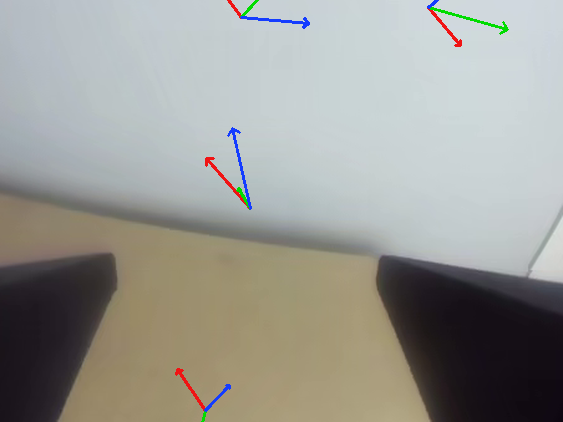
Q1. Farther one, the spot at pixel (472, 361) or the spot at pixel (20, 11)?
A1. the spot at pixel (20, 11)

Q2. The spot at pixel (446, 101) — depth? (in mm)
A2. 571 mm

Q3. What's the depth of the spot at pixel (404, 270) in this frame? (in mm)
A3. 100 mm

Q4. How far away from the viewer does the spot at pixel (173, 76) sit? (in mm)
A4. 541 mm

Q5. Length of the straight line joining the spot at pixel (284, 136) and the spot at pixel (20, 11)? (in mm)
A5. 425 mm

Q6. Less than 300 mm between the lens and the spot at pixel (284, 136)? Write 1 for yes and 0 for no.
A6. 0

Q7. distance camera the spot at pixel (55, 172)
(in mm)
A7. 627 mm

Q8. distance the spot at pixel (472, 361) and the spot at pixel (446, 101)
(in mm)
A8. 569 mm

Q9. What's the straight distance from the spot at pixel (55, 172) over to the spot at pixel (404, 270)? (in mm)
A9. 663 mm

